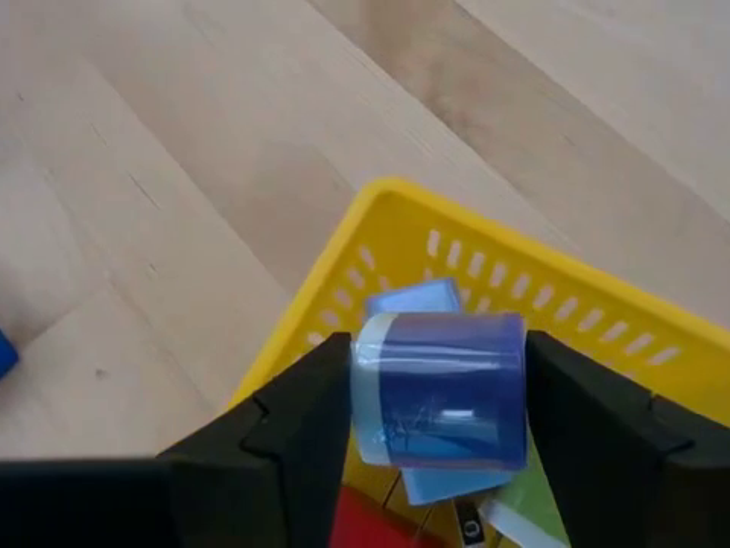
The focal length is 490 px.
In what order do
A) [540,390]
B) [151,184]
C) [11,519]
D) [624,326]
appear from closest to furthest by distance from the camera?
1. [11,519]
2. [540,390]
3. [624,326]
4. [151,184]

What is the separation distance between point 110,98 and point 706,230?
253mm

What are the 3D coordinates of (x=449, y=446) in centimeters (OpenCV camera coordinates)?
(1.6, 3.3, 9.5)

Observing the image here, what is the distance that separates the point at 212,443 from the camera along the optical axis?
6.2 cm

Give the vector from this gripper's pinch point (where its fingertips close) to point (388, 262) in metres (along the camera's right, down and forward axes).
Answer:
(-0.010, -0.021, 0.038)

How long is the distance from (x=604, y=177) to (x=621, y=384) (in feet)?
0.436

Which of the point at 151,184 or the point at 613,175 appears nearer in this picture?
the point at 613,175

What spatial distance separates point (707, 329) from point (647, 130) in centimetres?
10.8

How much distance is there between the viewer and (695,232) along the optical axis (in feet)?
0.574

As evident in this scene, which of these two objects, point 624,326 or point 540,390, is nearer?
point 540,390

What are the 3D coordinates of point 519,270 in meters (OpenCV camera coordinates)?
(0.042, -0.001, 0.132)

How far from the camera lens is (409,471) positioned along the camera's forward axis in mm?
120

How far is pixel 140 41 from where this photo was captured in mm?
233

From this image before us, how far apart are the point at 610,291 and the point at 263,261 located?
0.126 metres

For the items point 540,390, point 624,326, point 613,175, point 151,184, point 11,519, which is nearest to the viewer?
point 11,519

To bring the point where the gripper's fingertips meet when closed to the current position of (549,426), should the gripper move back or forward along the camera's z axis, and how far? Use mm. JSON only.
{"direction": "back", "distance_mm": 20}

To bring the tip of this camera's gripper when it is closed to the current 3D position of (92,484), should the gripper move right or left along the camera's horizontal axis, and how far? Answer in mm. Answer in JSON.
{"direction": "left", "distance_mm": 37}

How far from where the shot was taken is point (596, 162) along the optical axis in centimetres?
18.8

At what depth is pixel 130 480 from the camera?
0.036 m

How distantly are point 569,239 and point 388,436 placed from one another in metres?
0.119

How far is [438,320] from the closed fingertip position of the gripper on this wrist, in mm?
10

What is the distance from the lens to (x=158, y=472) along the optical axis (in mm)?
36

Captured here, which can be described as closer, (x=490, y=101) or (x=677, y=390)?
(x=677, y=390)

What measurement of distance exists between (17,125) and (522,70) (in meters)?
0.223

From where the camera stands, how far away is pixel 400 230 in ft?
0.467

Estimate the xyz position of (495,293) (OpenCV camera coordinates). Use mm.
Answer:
(39, 6, 146)

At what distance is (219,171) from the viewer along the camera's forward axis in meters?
0.208
